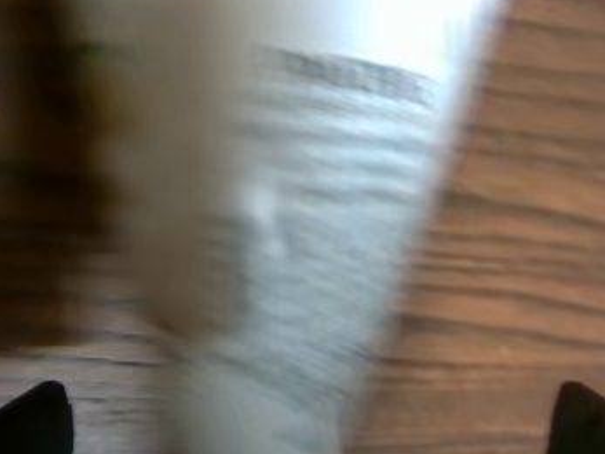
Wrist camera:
Image up/down needed from the gripper axis for the white Pantene conditioner tube located at (286, 18) - Up
camera range to the white Pantene conditioner tube located at (286, 18) - 4.3 inches
